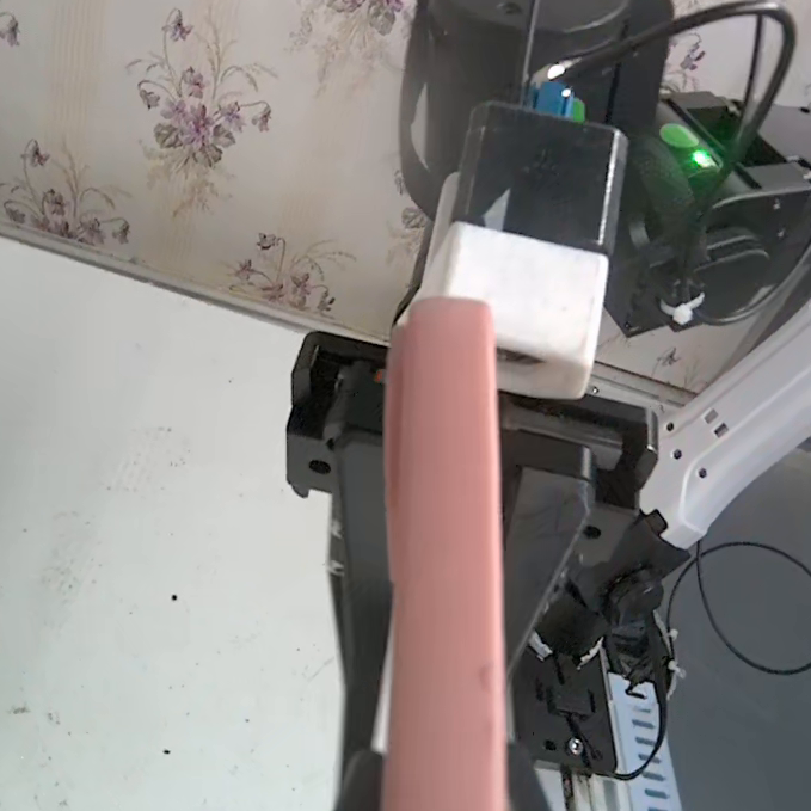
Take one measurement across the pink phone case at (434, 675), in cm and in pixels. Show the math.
Actual span ≈ 1.1 cm
Edges: (392, 675), (504, 675)
Span in pixels = 504 - 392 = 112 px
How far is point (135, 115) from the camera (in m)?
0.713
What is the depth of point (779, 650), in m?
0.680
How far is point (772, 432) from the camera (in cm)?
47.3
